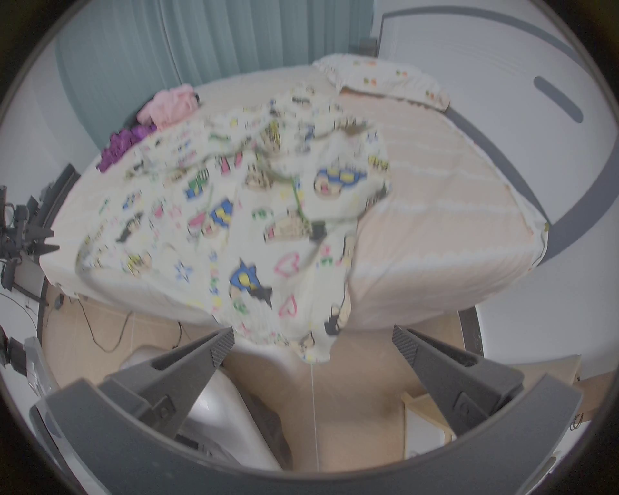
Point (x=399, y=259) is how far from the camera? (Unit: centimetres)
~17 centimetres

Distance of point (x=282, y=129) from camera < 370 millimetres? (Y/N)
Y

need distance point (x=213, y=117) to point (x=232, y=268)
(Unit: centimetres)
~39 centimetres

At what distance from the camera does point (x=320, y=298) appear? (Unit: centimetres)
~14 centimetres

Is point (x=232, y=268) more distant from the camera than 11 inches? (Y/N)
N

